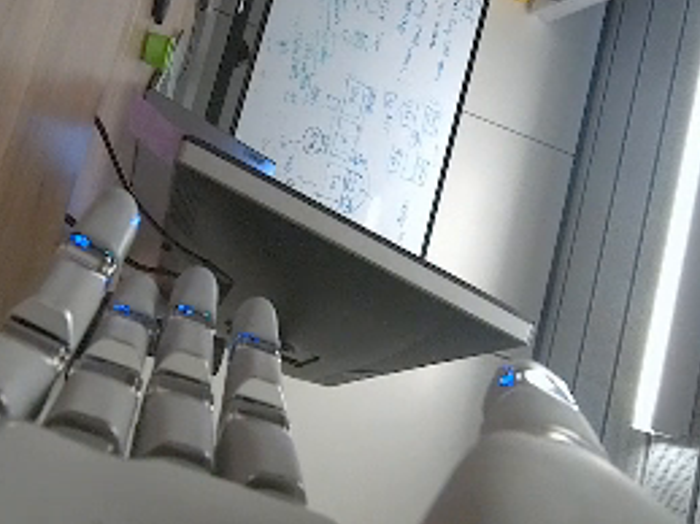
What's the camera's distance to the spot at (566, 101)? Answer: 2.78 meters
How far does the camera sit from the spot at (339, 398)? Answer: 2.29 meters
What distance separates the spot at (433, 160) from the camera? Answer: 2.32 meters
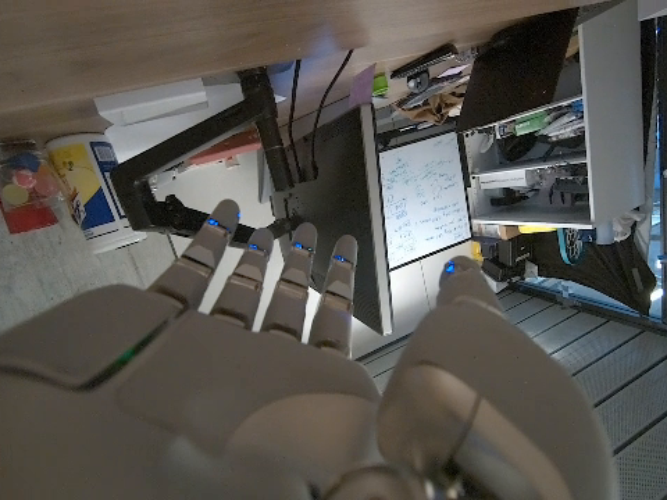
What's the camera's distance to the spot at (56, 192)? Answer: 0.60 meters
How far does the camera sit from the spot at (416, 231)? Answer: 2.33 meters
What distance separates the spot at (42, 38) from the camera? Answer: 0.26 meters
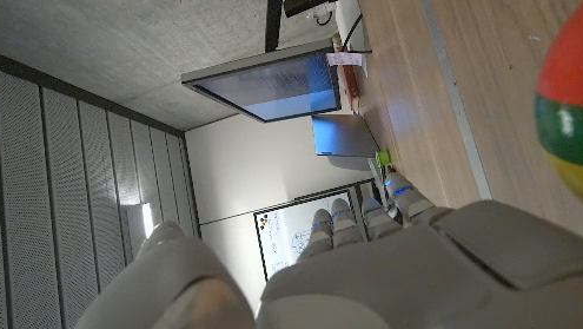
What's the camera's distance to the spot at (578, 159)? Answer: 0.07 meters
How far does the camera sit from the spot at (348, 87)? Answer: 1.18 meters
What distance separates the spot at (21, 12) from the camera? Answer: 1.06 meters
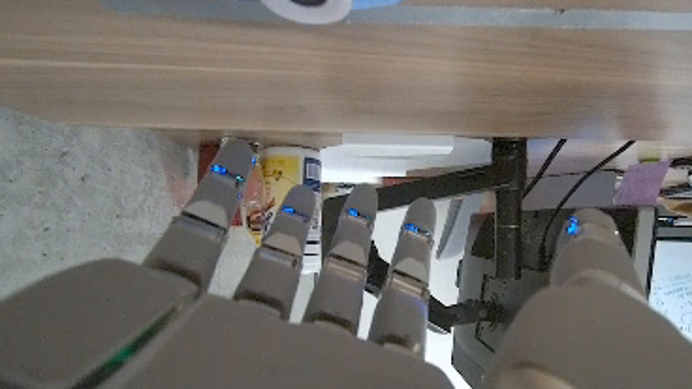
What's the camera's distance to the spot at (74, 168)? Answer: 0.55 meters
How far does the camera sit from the spot at (668, 290)? Answer: 1.83 meters
What distance separates the spot at (691, 314) from the camera? Answer: 1.80 meters
